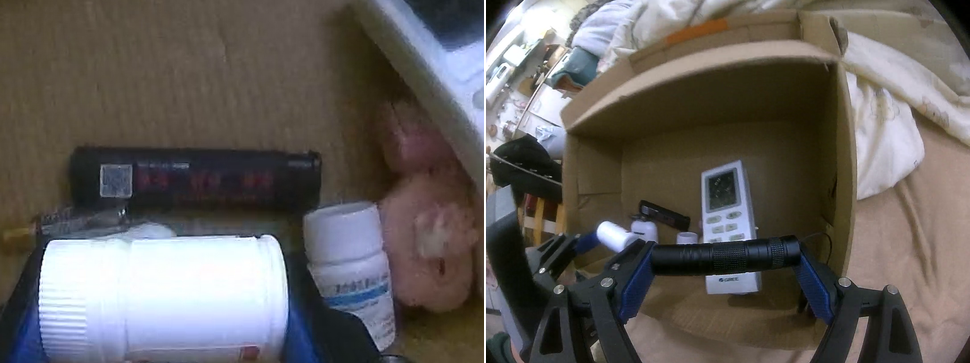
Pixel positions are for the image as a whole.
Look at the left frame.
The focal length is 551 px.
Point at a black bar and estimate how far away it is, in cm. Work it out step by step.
Location: (196, 176)
Endpoints: (68, 176), (320, 183)
Size in pixels = sqrt((320 - 68)^2 + (183 - 176)^2) = 252 px
True size: about 8.0 cm
Distance = focal length * true size / size in pixels = 551 * 8.0 / 252 = 17.5 cm
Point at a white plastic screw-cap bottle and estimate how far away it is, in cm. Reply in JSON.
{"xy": [163, 299], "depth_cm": 9.7}
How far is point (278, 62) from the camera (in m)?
0.18
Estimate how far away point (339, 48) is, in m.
0.18
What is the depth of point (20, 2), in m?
0.18
